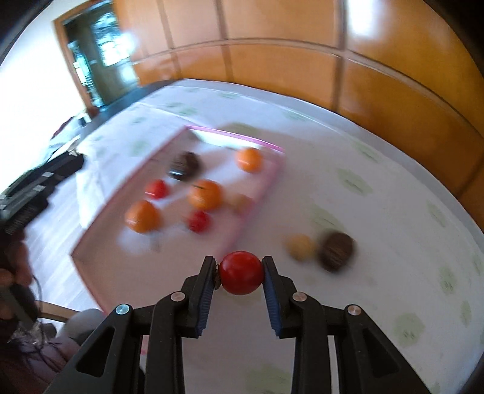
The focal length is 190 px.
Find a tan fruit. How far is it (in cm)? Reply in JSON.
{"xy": [299, 246], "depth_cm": 17.2}
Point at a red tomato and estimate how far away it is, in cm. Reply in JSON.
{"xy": [241, 268], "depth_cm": 10.3}
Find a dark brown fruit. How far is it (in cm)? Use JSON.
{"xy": [337, 250], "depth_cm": 16.2}
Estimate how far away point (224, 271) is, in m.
0.11
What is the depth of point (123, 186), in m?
0.24
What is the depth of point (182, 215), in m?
0.23
